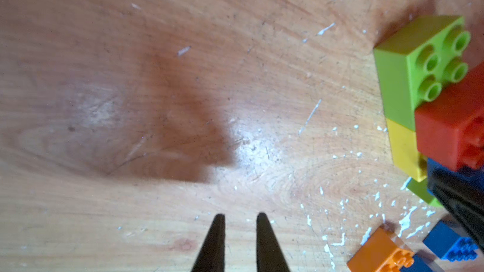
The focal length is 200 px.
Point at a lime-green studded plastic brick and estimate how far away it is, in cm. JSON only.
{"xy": [419, 61], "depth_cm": 9.6}
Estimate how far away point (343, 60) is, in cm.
10.6
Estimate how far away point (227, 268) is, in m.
0.145
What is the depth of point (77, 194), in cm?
9.2
